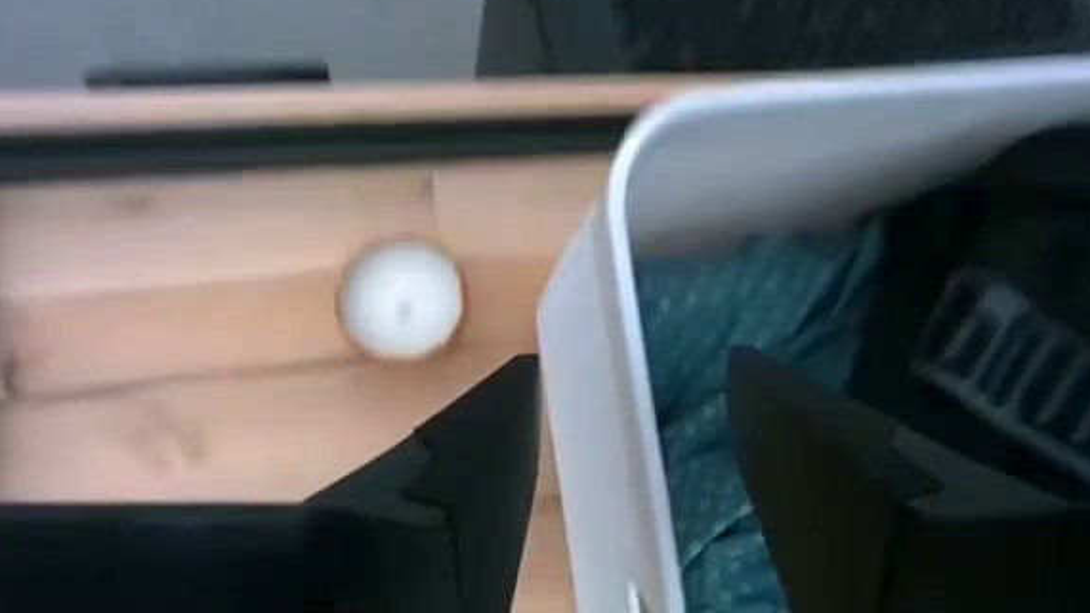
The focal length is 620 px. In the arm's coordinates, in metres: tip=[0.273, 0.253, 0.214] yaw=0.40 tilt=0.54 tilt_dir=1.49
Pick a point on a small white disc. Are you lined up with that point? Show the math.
Small white disc: pixel (401, 296)
Where the gripper would land: (493, 363)
Offset right in the image ≈ -0.045 m
Offset up in the image ≈ 0.031 m
Image right, in the arm's axes = (cos(yaw), sin(yaw)) = (cos(0.40), sin(0.40)) = (0.921, 0.389)
Image up, in the arm's axes = (-sin(yaw), cos(yaw)) = (-0.389, 0.921)
Move = offset right × image right + offset up × image up = -0.045 × (0.921, 0.389) + 0.031 × (-0.389, 0.921) = (-0.054, 0.011) m
Goal = tip + move = (0.273, 0.253) + (-0.054, 0.011) = (0.219, 0.264) m
Distance to move = √((-0.054)² + 0.011²) = 0.055 m
Lined up (within 0.02 m)? 0.055 ≥ 0.02, so no
